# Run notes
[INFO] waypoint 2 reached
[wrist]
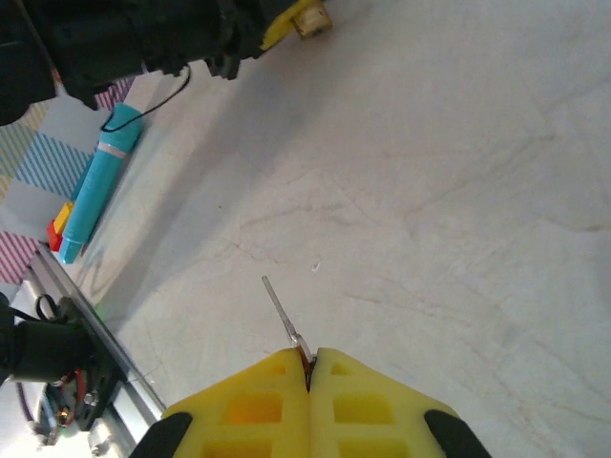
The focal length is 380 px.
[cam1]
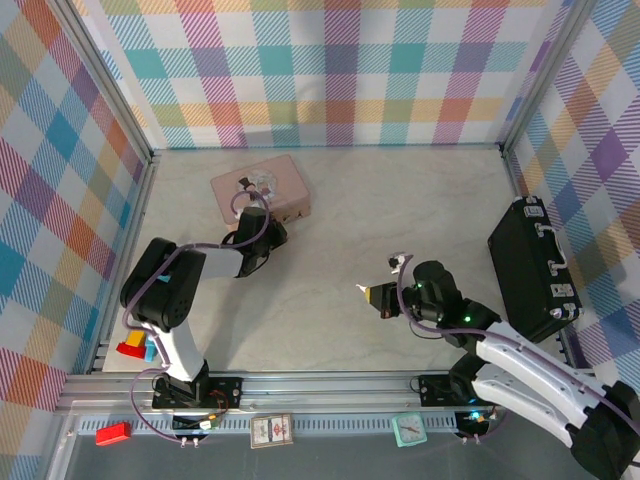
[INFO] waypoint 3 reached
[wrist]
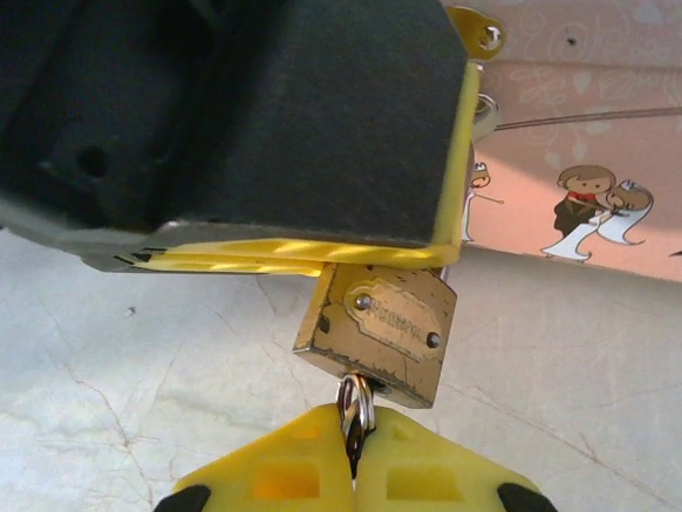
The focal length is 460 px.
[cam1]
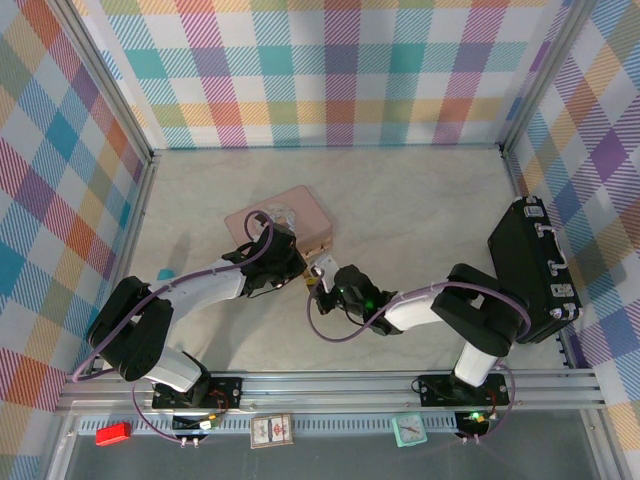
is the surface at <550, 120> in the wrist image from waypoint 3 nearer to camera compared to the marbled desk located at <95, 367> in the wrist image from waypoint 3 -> Yes
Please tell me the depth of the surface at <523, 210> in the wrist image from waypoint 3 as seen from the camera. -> 14.0cm
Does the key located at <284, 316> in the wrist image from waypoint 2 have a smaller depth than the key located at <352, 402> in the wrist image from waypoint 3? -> No
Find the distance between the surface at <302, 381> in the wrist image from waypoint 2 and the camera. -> 7.5cm
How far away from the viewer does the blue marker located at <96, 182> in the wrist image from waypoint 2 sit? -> 50.8cm
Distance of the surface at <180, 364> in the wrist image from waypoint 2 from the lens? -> 32.4cm
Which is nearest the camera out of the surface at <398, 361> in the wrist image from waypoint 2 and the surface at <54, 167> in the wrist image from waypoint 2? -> The surface at <398, 361> in the wrist image from waypoint 2
